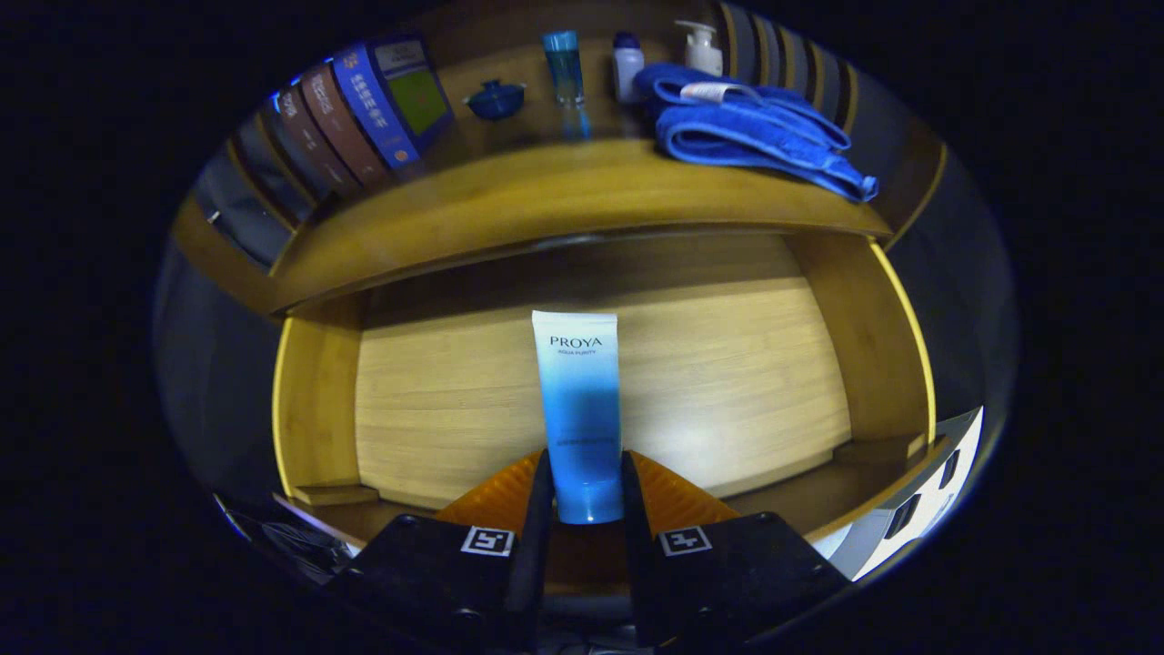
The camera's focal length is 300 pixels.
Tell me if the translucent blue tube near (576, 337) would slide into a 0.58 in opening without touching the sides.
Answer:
No
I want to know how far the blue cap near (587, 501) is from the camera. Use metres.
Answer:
0.109 m
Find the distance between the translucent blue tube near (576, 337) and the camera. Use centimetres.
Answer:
12.4 cm
